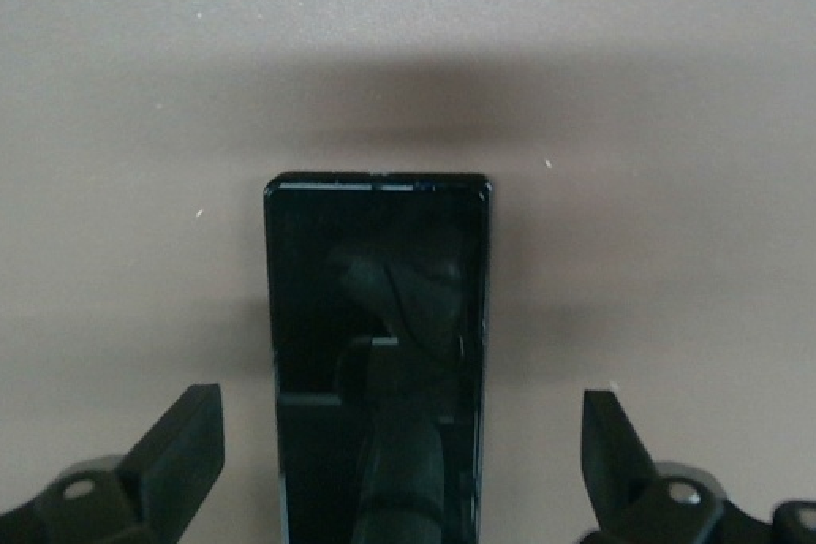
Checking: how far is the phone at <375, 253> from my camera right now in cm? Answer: 18.6
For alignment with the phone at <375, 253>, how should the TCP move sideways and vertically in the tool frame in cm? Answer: left 1.1; up 3.5
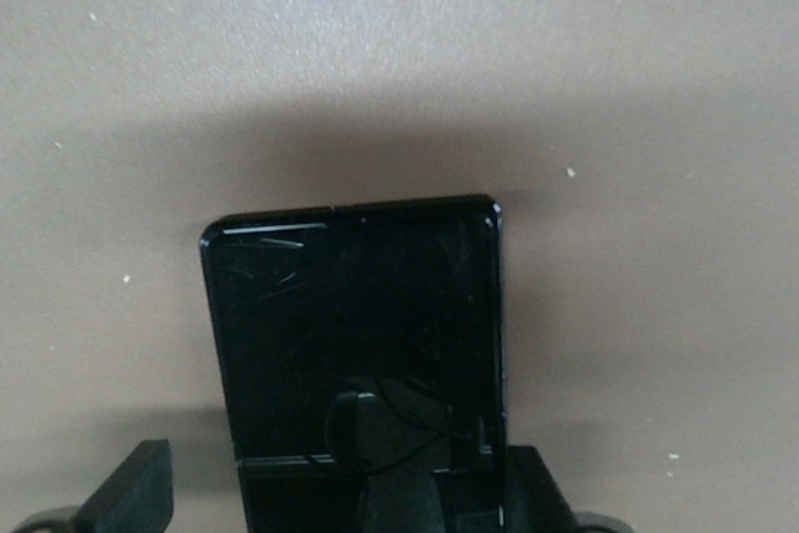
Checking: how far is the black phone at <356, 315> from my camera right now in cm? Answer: 13.1
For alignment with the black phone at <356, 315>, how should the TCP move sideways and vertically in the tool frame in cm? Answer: right 0.5; up 4.8
